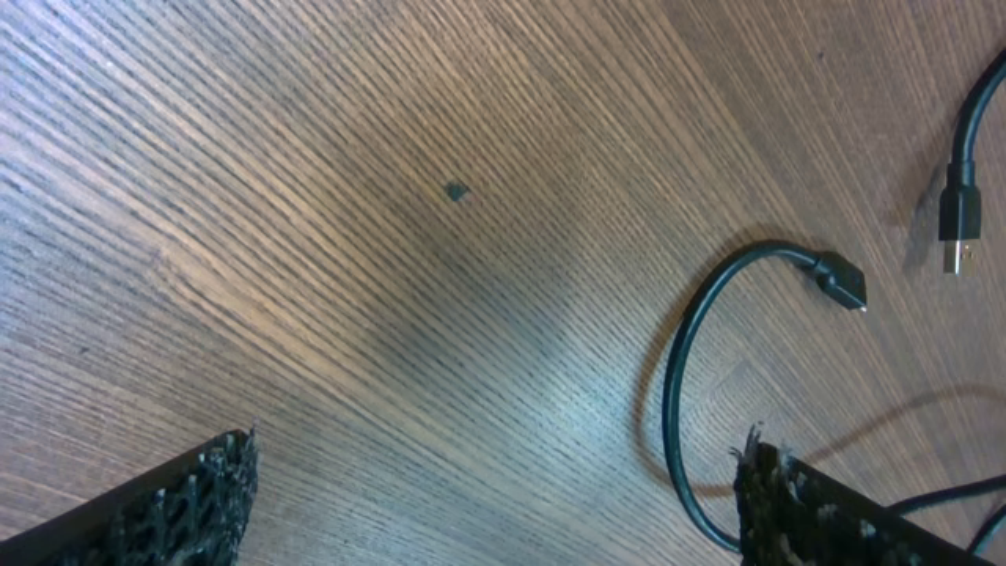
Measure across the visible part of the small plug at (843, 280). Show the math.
Real span ≈ 1.5 cm
Endpoints: (831, 298), (854, 266)
Span in the image = √((854 − 831)² + (298 − 266)²) = 39 px
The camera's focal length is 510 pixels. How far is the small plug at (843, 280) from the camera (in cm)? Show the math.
Distance from the camera = focal length × real span ÷ span in the image = 510 × 1.5 ÷ 39 = 19.6 cm
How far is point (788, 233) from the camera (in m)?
0.18
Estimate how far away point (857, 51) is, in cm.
16.1
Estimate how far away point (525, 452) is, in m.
0.17
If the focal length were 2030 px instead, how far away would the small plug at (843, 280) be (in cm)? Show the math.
Distance from the camera = focal length × real span ÷ span in the image = 2030 × 1.5 ÷ 39 = 78.1 cm
